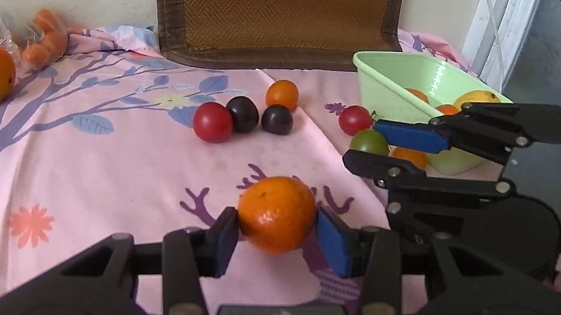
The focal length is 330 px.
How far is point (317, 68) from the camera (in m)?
0.429
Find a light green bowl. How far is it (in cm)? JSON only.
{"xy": [382, 99], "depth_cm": 29.6}
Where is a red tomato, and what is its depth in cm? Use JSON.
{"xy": [211, 117], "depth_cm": 23.3}
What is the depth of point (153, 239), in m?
0.163
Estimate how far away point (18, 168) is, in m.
0.173
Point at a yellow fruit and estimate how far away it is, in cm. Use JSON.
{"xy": [479, 93], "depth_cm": 29.3}
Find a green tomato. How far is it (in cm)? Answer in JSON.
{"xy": [369, 140], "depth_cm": 20.9}
